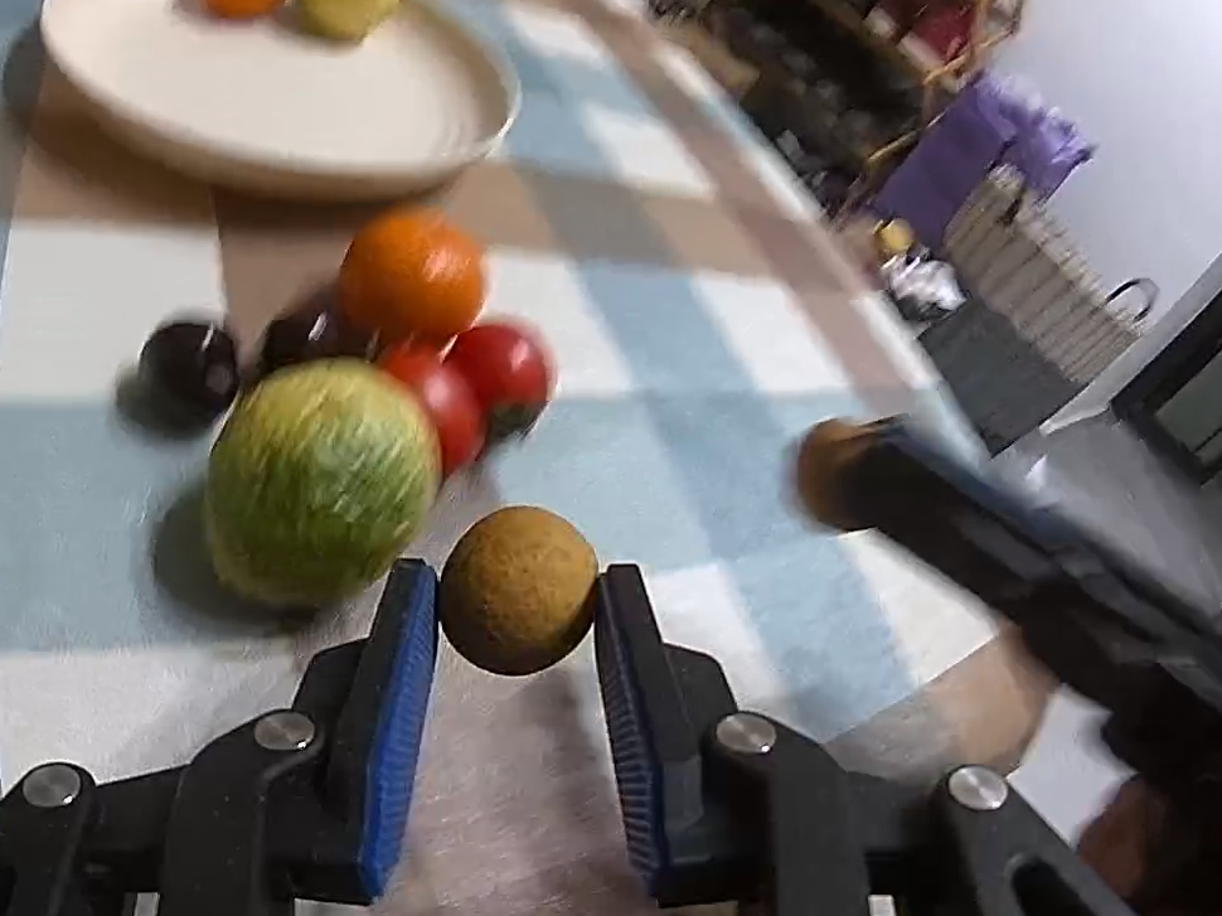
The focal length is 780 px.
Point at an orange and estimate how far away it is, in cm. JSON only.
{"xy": [408, 276], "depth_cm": 20.5}
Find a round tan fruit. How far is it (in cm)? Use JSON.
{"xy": [519, 591], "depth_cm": 11.9}
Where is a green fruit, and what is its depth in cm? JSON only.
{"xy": [320, 503], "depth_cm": 14.0}
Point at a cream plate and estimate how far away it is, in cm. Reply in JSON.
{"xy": [282, 125], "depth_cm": 27.2}
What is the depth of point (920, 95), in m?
1.438
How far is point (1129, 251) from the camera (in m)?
1.229
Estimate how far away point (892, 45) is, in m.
1.377
